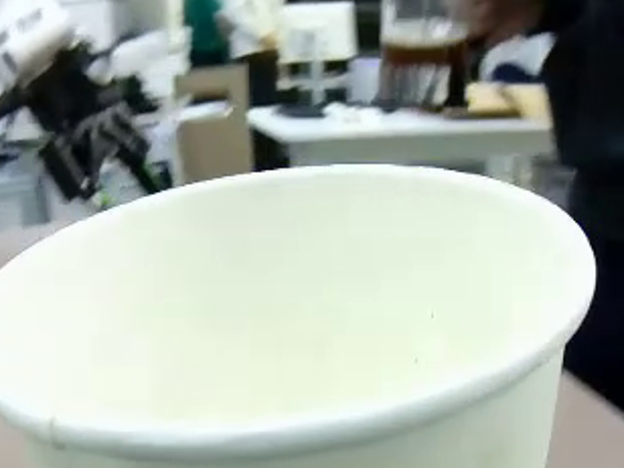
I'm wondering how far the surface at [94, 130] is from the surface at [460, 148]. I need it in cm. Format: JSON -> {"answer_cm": 139.6}
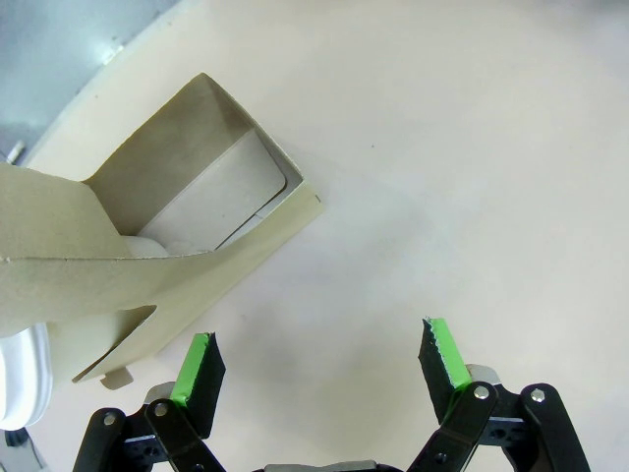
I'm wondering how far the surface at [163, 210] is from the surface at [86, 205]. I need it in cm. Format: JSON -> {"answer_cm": 10.6}
